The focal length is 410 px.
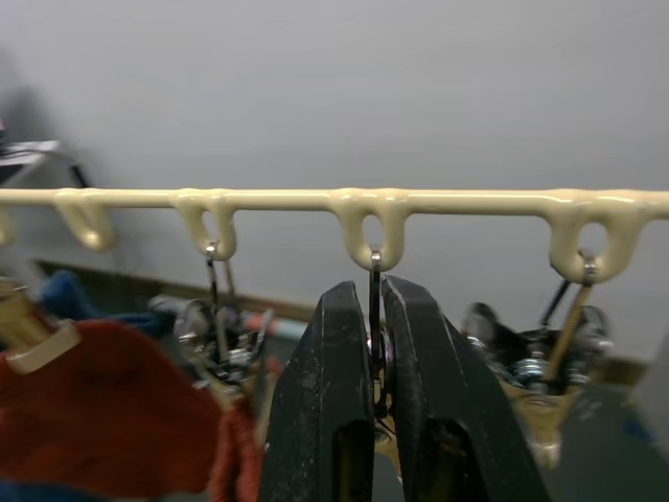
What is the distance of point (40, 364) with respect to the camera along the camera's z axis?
166 millimetres

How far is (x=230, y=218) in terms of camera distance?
0.402ft

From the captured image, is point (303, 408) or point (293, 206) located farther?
point (293, 206)

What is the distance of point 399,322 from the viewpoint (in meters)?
0.081

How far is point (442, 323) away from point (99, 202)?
11.8 centimetres

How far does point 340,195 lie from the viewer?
110mm

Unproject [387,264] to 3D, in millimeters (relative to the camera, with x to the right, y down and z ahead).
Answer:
(14, 4, 110)

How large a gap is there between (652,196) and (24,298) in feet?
0.709

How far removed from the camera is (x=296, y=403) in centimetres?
6.4

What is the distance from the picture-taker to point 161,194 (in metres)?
0.134

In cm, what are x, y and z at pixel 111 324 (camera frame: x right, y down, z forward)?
(-10.7, 3.6, 19.3)

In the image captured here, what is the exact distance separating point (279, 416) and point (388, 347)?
2.7 cm

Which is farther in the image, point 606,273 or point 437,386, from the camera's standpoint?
point 606,273

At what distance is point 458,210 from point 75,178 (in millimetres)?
1015

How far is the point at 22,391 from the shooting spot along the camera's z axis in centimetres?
16.9

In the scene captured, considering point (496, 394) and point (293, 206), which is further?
point (293, 206)

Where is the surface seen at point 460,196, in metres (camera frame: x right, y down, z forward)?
(0.032, -0.014, 0.105)

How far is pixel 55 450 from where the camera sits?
0.600ft

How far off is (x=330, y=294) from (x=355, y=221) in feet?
0.090

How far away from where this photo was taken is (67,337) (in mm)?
173

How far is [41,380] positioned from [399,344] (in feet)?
0.552
